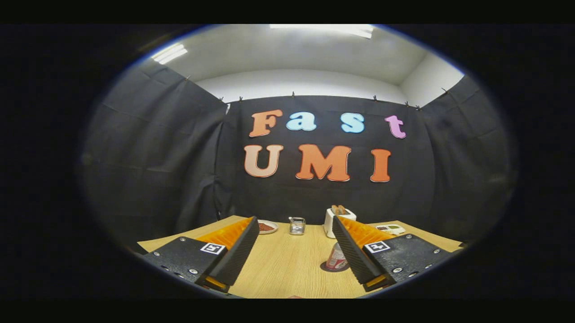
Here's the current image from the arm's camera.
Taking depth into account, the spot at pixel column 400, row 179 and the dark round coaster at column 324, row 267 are 86 cm apart.
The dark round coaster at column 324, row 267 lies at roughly 41 cm from the camera.
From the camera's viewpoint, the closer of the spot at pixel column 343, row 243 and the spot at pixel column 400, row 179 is the spot at pixel column 343, row 243.
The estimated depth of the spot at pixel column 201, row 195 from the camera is 98 cm.
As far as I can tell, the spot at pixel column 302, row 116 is 104 cm from the camera.
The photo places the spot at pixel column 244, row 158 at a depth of 108 cm.
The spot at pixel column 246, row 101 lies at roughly 116 cm from the camera.
